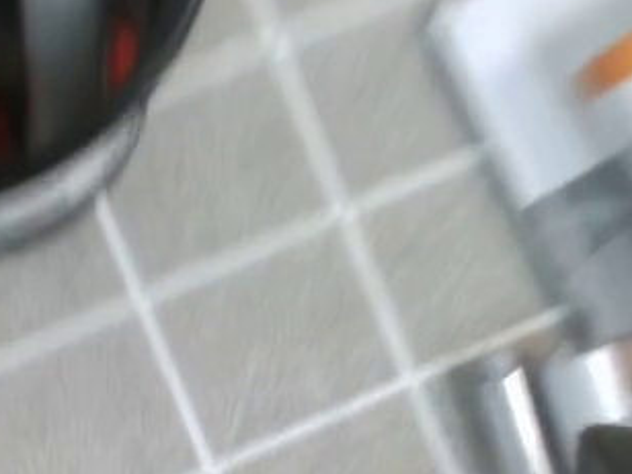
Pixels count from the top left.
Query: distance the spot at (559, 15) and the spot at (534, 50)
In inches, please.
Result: 0.4
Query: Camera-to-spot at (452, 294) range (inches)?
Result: 10.9
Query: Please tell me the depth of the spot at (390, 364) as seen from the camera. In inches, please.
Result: 10.8
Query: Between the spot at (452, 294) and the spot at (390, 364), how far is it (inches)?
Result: 0.8
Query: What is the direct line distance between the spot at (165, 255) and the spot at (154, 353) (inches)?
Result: 0.8
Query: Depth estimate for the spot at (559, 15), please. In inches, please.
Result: 11.1
